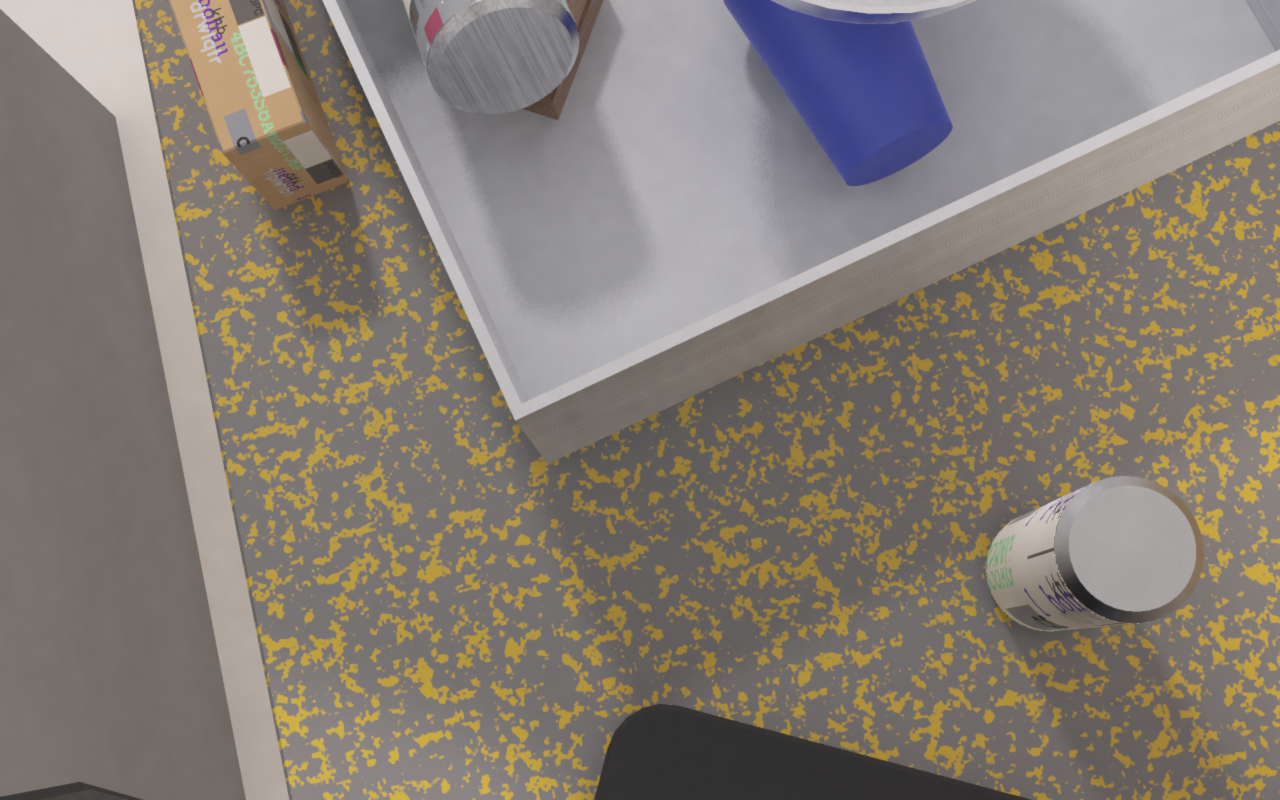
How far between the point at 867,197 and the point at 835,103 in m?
0.066

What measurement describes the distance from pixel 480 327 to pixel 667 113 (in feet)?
0.623

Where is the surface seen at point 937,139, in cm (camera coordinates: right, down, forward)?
(13.4, -11.7, 64.2)

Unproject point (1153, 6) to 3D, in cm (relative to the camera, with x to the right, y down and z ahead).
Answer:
(24.6, -18.9, 68.5)

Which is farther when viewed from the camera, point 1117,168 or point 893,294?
point 893,294

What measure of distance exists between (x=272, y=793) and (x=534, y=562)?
74.2cm

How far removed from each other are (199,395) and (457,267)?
868mm

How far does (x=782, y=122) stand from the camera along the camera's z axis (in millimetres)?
682

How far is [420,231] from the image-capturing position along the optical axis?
68.3cm

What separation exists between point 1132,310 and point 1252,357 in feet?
0.189

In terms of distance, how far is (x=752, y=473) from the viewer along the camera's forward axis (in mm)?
656

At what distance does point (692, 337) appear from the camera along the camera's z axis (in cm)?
54.5

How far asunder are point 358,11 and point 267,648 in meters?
0.310

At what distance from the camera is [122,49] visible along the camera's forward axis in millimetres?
1417

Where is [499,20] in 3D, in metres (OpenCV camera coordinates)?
(-0.057, -0.154, 0.581)

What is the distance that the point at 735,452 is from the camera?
65.8cm

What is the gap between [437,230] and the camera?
557 mm

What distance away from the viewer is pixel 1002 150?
26.59 inches

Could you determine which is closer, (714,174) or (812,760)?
(812,760)

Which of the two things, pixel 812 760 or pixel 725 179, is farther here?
pixel 725 179

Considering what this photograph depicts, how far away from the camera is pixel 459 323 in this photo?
0.674 meters
